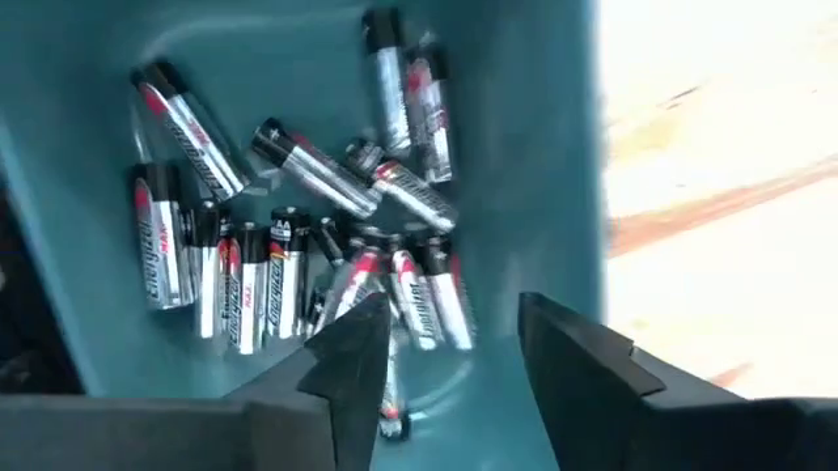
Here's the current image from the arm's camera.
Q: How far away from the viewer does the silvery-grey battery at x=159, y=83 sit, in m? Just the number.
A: 0.137
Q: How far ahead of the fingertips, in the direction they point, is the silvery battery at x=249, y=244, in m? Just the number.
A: 0.048
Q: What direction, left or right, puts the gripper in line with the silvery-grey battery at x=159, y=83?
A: left
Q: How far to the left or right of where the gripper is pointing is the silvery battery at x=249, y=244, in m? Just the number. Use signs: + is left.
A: 0.073
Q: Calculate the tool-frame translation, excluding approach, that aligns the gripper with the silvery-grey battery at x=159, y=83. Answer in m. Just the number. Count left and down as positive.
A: (0.096, -0.056)
